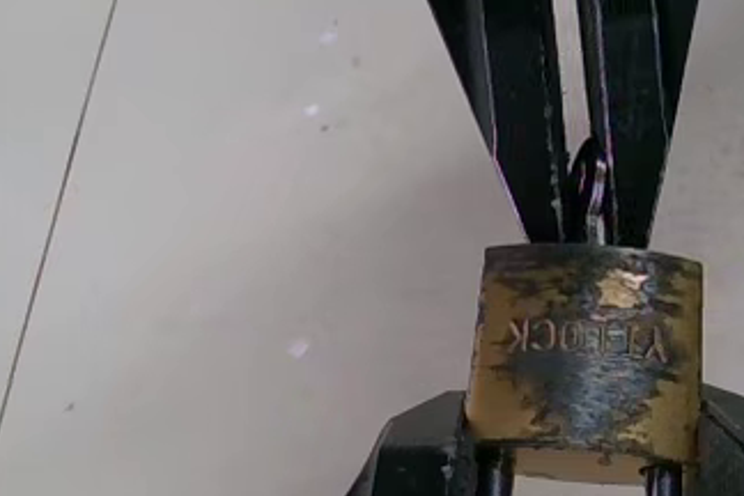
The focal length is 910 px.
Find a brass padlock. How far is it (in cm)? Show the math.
Location: (589, 345)
Edge pixels: (475, 354), (699, 372)
Apparent size = sqrt((699 - 475)^2 + (372 - 354)^2) = 225 px
Actual size: about 2.2 cm
Distance = focal length * actual size / apparent size = 910 * 2.2 / 225 = 8.9 cm
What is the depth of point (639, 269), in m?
0.090
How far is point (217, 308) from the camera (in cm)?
24.2
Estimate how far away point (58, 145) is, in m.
0.319
